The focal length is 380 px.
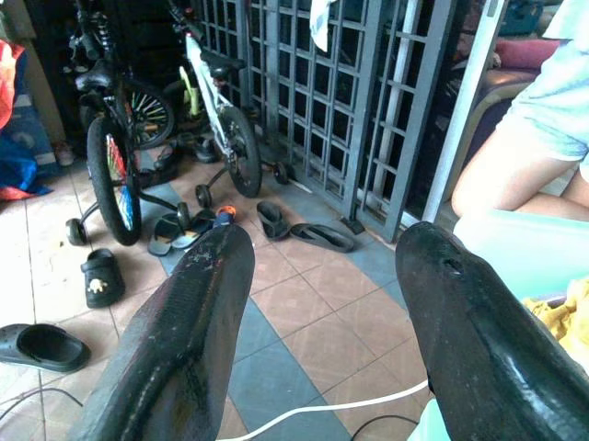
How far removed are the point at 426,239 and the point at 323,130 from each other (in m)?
1.374

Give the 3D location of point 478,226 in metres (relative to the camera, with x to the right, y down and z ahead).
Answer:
(0.210, 0.008, 0.433)

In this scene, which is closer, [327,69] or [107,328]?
[107,328]

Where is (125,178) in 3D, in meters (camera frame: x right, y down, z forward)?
(-0.584, -0.139, 1.257)

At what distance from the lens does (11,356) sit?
923 mm

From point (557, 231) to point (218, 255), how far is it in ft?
1.463

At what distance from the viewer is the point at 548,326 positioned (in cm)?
35.3

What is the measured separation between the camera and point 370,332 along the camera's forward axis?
1.022 metres

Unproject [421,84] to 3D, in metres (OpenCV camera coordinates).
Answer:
(0.345, -0.379, 1.042)

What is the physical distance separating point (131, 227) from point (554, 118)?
1202 mm

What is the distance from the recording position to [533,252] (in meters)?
0.416

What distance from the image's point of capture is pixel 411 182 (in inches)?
50.00

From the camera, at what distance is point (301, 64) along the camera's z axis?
141.8 cm

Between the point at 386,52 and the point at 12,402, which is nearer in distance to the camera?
the point at 12,402

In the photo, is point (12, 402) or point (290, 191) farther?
point (290, 191)

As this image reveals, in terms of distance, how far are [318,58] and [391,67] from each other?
30.2 centimetres

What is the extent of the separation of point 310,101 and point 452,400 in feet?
4.694

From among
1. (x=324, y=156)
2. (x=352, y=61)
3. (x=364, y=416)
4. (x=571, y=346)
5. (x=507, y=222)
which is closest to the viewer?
(x=571, y=346)

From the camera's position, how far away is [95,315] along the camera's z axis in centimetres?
106.0

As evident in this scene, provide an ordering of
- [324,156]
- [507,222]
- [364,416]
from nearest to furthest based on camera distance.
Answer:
[507,222]
[364,416]
[324,156]

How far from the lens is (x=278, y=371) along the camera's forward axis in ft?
3.072

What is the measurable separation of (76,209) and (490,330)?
164.2 cm

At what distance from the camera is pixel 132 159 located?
1.312 metres
